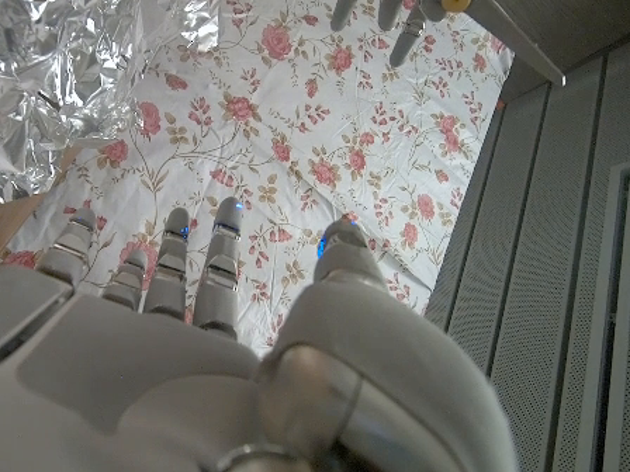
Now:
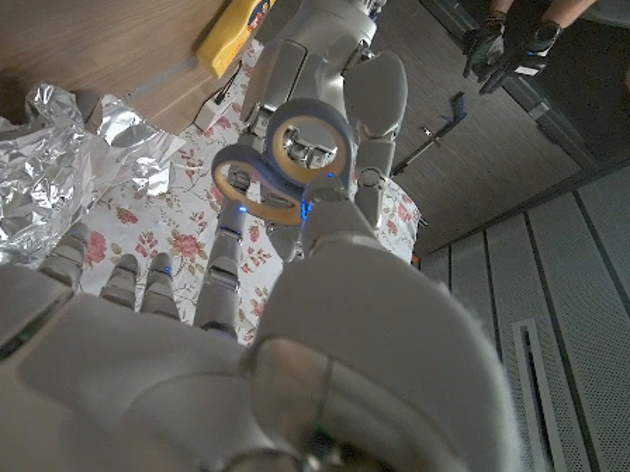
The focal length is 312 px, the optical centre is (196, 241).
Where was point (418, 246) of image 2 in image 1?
[508, 87]
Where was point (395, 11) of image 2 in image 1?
out of view
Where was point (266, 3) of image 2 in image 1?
out of view
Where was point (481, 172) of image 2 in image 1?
out of view
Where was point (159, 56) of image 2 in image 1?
out of view
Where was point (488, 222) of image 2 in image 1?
[616, 43]
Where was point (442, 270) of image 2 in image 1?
[533, 115]
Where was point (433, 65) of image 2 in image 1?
out of view
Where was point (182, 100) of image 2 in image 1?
out of view
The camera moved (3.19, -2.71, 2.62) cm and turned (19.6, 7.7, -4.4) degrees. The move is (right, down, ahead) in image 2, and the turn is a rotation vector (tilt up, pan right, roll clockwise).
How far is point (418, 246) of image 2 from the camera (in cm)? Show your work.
Match in image 1: (508, 87)
Lens distortion: small, but non-square pixels can throw off triangulation
Depth: about 215.4 cm
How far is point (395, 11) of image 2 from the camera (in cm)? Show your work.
Match in image 1: out of view, so can't triangulate
Depth: about 160.6 cm
